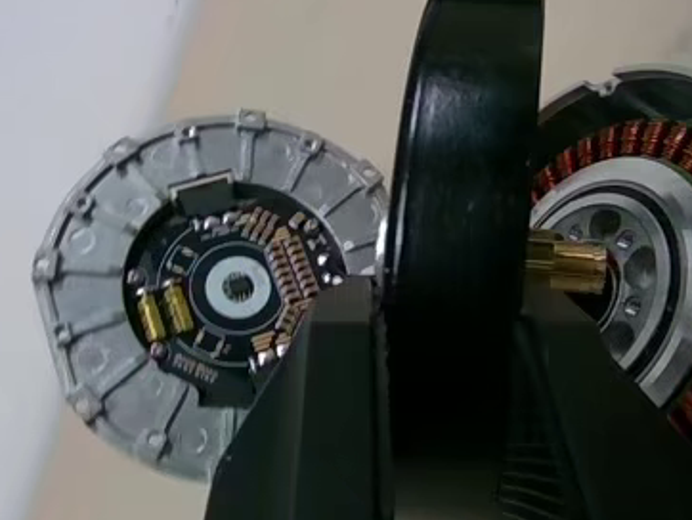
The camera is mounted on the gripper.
The distance from the camera to the surface at (x=236, y=151) is 19.1 centimetres.
Of the surface at (x=29, y=471) and the surface at (x=459, y=266), the lower depth value goes to the surface at (x=459, y=266).
The distance between the lens and the surface at (x=259, y=457) is 6.7 centimetres.
Looking through the camera, the surface at (x=503, y=115) is about 8.4 centimetres away.
The distance from the surface at (x=503, y=115) to the surface at (x=585, y=262) is 3.5 centimetres.
The surface at (x=648, y=48) and the surface at (x=585, y=262) differ in depth, and the closer of them is the surface at (x=585, y=262).
The surface at (x=29, y=471) lies at a distance from the surface at (x=648, y=48) of about 61.2 centimetres.
As the crow flies, the surface at (x=259, y=457) to the surface at (x=459, y=266) is 2.8 centimetres.
